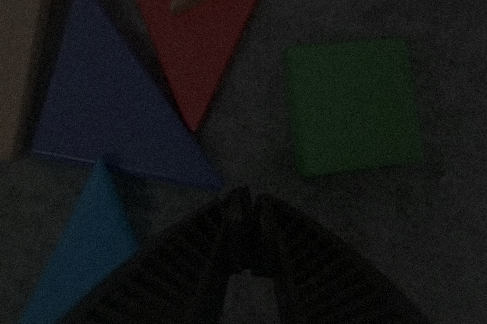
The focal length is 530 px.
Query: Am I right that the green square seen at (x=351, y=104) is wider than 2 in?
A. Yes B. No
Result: B
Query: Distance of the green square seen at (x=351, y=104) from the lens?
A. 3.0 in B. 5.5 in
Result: B
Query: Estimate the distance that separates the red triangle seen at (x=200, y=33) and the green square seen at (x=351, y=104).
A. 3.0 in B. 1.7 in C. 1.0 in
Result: B
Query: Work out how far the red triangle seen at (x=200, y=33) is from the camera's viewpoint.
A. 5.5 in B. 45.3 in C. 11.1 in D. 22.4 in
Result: A
